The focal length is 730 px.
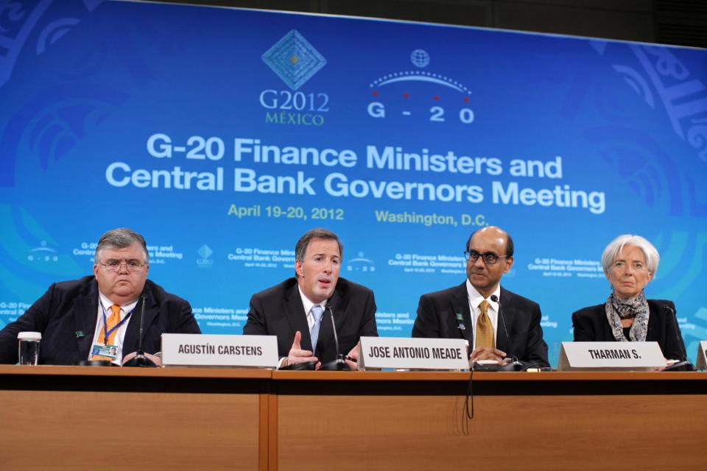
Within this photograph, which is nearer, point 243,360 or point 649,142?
point 243,360

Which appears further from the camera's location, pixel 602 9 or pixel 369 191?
pixel 602 9

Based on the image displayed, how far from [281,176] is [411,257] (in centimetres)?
84

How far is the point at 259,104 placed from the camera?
401cm

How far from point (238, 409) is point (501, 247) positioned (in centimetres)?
173

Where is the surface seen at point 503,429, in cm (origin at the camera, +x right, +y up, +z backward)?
(42, -55, -208)

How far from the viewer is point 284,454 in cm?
196

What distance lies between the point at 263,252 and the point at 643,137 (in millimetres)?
2372

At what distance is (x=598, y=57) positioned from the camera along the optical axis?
4.43m

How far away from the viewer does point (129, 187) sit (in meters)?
3.79

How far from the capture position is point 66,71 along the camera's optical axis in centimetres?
383

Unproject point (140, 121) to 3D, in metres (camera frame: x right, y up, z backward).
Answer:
(-1.12, 0.60, -3.85)

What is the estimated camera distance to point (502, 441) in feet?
6.79

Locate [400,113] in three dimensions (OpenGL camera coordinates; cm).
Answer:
(26, 69, -414)

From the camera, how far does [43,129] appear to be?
3754 mm

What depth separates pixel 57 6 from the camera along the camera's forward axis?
12.7 ft

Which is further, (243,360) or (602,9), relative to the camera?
(602,9)

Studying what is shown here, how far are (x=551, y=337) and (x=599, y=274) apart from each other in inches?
18.8

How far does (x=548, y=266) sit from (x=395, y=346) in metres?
2.20

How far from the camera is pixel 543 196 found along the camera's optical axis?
166 inches

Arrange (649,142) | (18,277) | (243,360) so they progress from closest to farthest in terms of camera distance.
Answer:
(243,360), (18,277), (649,142)

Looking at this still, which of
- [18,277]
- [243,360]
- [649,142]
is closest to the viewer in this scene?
[243,360]

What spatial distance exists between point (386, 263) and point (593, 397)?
194 cm
